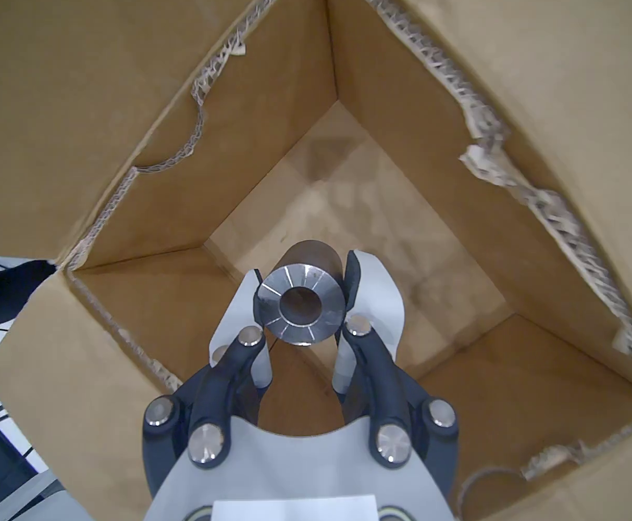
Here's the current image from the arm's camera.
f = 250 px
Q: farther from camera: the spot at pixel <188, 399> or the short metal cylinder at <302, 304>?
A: short metal cylinder at <302, 304>
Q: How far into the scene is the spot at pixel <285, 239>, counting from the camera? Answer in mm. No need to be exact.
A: 284
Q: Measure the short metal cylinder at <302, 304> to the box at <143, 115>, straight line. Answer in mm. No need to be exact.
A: 121
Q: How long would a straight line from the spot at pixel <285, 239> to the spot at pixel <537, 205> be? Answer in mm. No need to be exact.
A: 220
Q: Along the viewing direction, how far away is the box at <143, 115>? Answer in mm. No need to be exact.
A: 118
